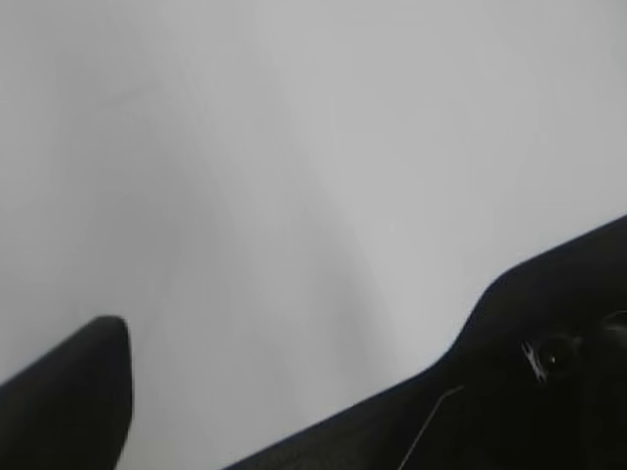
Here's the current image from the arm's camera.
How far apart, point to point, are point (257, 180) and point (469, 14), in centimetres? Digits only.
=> 13.7
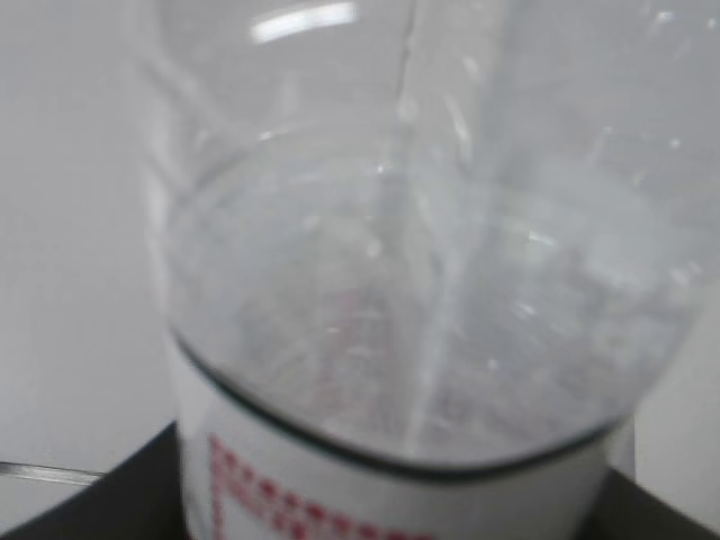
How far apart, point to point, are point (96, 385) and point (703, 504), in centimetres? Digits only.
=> 30.7
